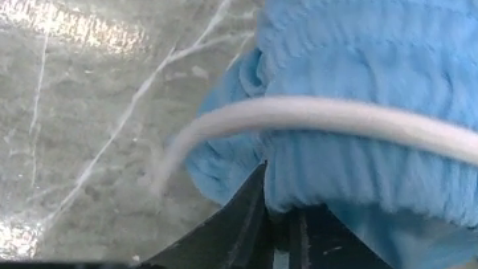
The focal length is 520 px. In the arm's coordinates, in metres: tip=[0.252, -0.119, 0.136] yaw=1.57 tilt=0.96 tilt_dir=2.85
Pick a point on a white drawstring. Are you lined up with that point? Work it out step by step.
White drawstring: at (396, 126)
Where the gripper would land if lowered straight down: (284, 178)
Error right in the picture: about 0.009 m
Error up in the picture: about 0.015 m
Picture right, in the arm's axes = (cos(yaw), sin(yaw)) = (cos(1.57), sin(1.57)) = (0.001, 1.000)
Picture up, in the arm's axes = (-sin(yaw), cos(yaw)) = (-1.000, 0.001)
Move = error right * picture right + error up * picture up = 0.009 * (0.001, 1.000) + 0.015 * (-1.000, 0.001) = (-0.015, 0.009) m
Goal = tip + move = (0.252, -0.119) + (-0.015, 0.009) = (0.237, -0.110) m
Distance to move = sqrt((-0.015)^2 + 0.009^2) = 0.017 m
Lined up (within 0.02 m)? 0.017 < 0.02, so yes
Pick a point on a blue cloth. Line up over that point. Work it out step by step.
Blue cloth: at (470, 33)
Where the gripper would land if lowered straight down: (284, 178)
Error right in the picture: about 0.034 m
Error up in the picture: about 0.038 m
Picture right, in the arm's axes = (cos(yaw), sin(yaw)) = (cos(1.57), sin(1.57)) = (0.001, 1.000)
Picture up, in the arm's axes = (-sin(yaw), cos(yaw)) = (-1.000, 0.001)
Move = error right * picture right + error up * picture up = 0.034 * (0.001, 1.000) + 0.038 * (-1.000, 0.001) = (-0.038, 0.034) m
Goal = tip + move = (0.252, -0.119) + (-0.038, 0.034) = (0.214, -0.085) m
Distance to move = sqrt((-0.038)^2 + 0.034^2) = 0.051 m
Lined up already (within 0.02 m)? 0.051 >= 0.02, so no
